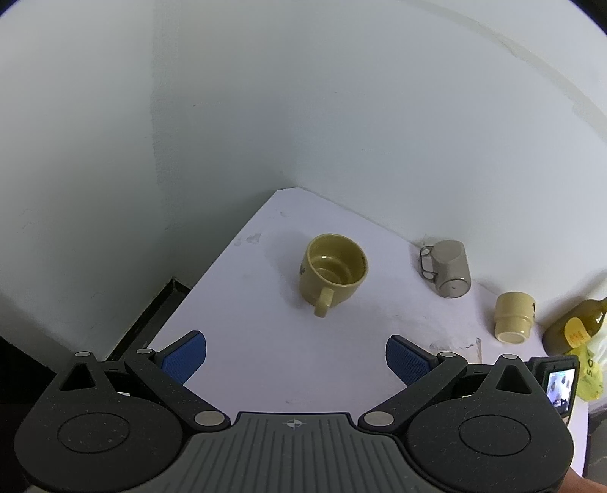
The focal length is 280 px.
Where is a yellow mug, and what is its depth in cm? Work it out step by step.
Location: (334, 267)
Edge pixels: (300, 291), (359, 246)
Size in the image = sqrt((359 - 300)^2 + (291 - 246)^2) = 74 px
Actual size: about 10.3 cm
Distance = focal length * actual size / size in the image = 280 * 10.3 / 74 = 39.0 cm
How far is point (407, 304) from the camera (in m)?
0.441
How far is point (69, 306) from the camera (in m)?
0.585
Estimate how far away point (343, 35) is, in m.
0.318
